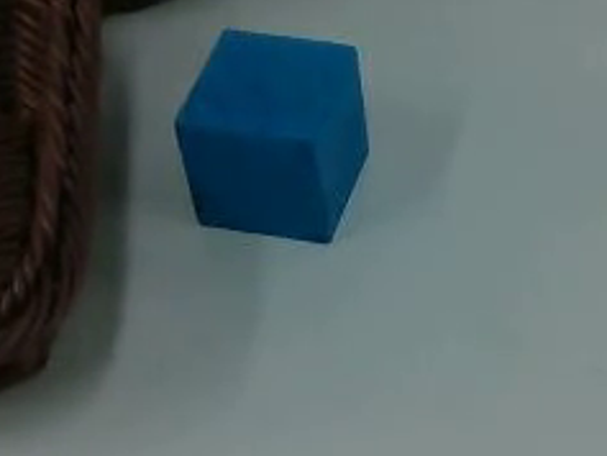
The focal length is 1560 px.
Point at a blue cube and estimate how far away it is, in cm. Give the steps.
Position in the image: (275, 134)
Endpoints: (257, 234), (286, 37)
Size in pixels = √((286 − 257)² + (234 − 37)²) = 199 px
Real size ≈ 6.8 cm
Distance from the camera = focal length × real size / size in pixels = 1560 × 6.8 / 199 = 53.3 cm
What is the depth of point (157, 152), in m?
0.575
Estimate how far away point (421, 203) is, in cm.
54.9
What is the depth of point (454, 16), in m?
0.613
